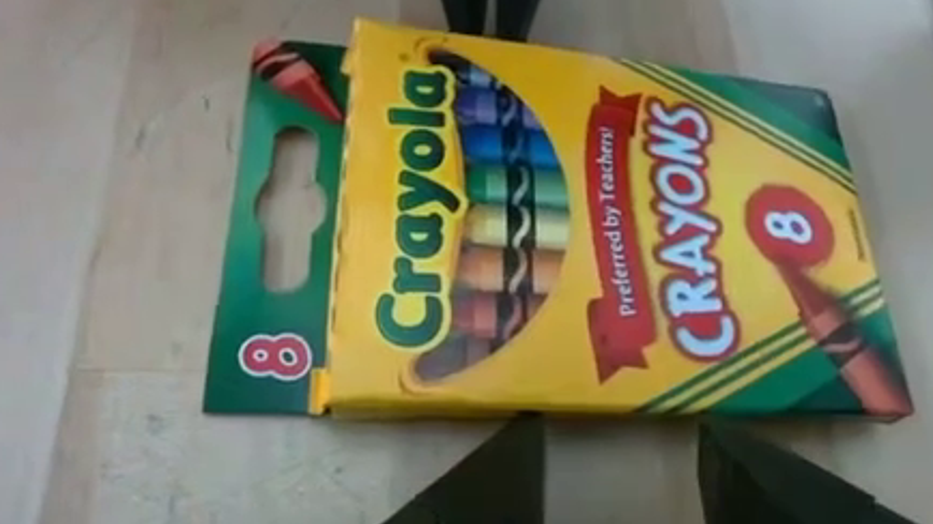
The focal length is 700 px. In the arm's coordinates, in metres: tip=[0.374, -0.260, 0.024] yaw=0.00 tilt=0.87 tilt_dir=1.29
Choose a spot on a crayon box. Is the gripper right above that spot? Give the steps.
Crayon box: pixel (603, 260)
Going straight down, the gripper lands at: (608, 452)
Gap right in the image ≈ -0.006 m
Gap up in the image ≈ 0.028 m
Image right, in the arm's axes = (cos(yaw), sin(yaw)) = (cos(0.00), sin(0.00)) = (1.000, 0.000)
Image up, in the arm's axes = (-sin(yaw), cos(yaw)) = (0.000, 1.000)
Move = gap right × image right + gap up × image up = -0.006 × (1.000, 0.000) + 0.028 × (0.000, 1.000) = (-0.006, 0.028) m
Goal = tip + move = (0.374, -0.260) + (-0.006, 0.028) = (0.368, -0.232) m
Length of the move = √((-0.006)² + 0.028²) = 0.029 m
Lined up (within 0.02 m)? 0.029 ≥ 0.02, so no
